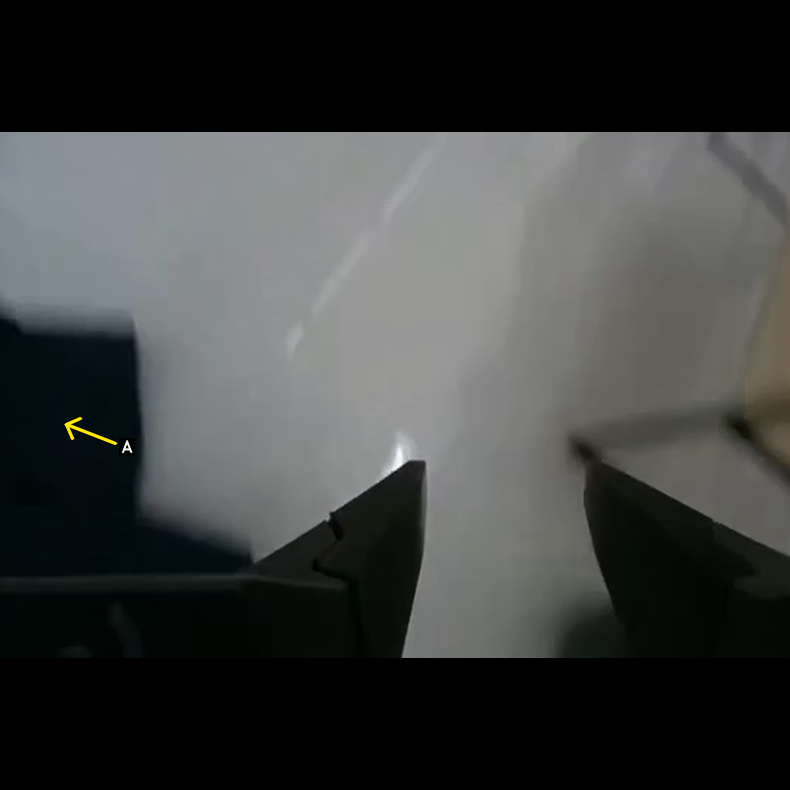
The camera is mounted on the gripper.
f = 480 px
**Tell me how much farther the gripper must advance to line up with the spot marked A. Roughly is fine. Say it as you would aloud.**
twelve centimetres

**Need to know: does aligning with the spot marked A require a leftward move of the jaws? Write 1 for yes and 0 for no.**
1

